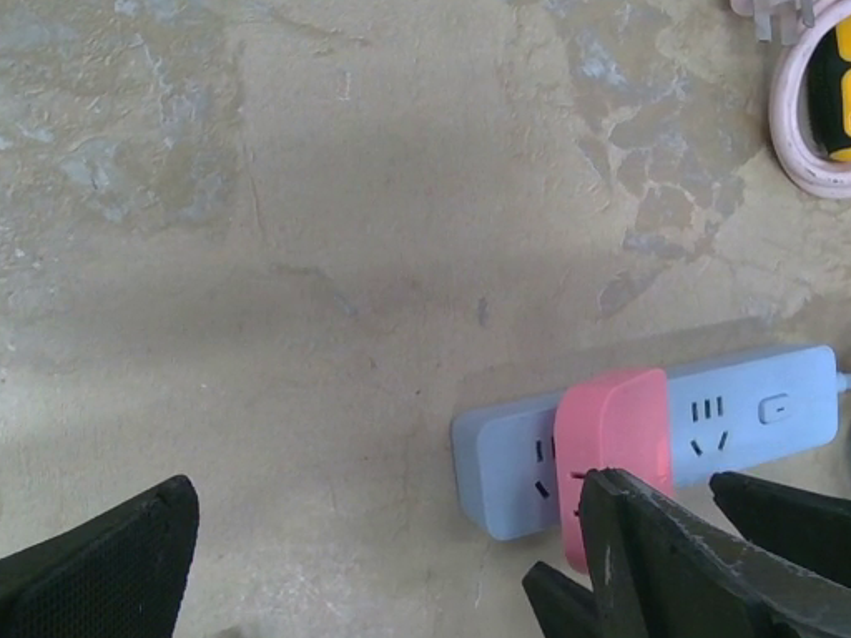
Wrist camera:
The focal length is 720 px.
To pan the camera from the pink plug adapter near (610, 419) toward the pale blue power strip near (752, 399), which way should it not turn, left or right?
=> Left.
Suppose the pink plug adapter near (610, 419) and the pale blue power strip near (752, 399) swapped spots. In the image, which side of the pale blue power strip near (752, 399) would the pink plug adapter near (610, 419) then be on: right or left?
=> Right.
